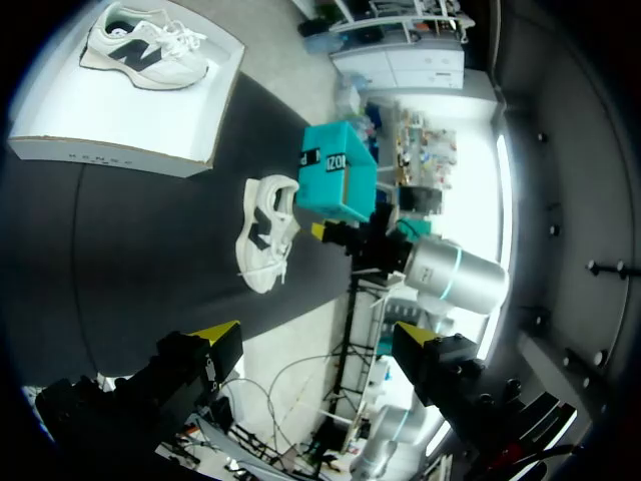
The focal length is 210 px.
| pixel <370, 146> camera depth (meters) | 2.82 |
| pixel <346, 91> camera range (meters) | 2.38 |
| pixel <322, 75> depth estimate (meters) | 2.02 |
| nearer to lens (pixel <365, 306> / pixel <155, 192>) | pixel <155, 192> |
